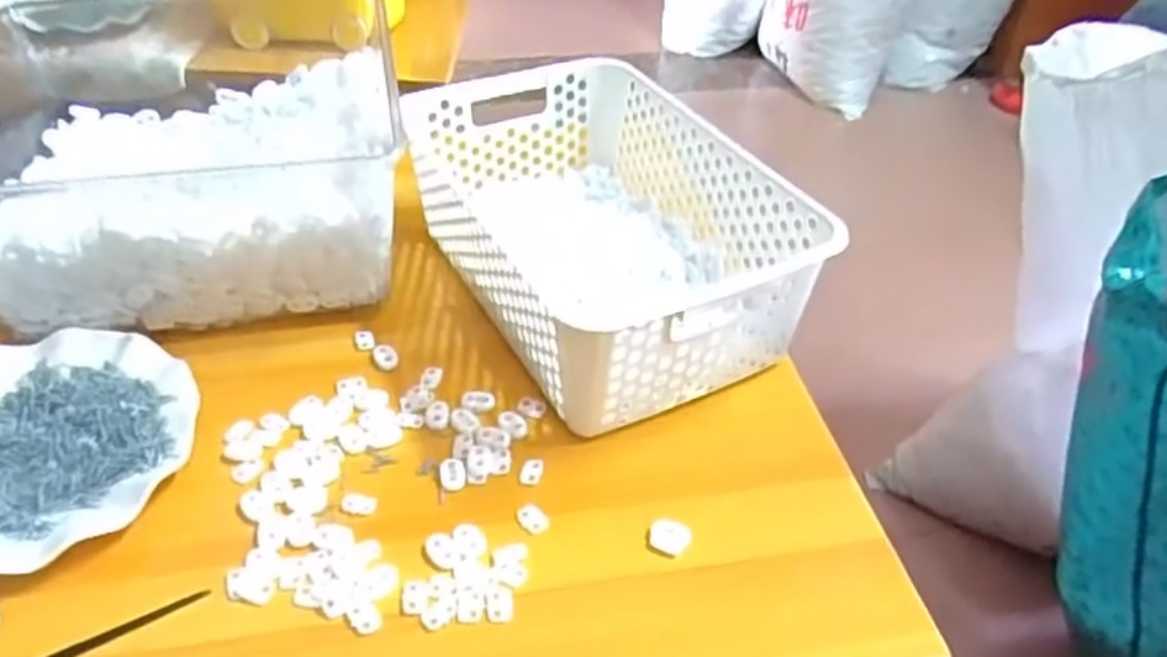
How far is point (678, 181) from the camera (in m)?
0.58
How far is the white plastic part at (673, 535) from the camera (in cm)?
48.9
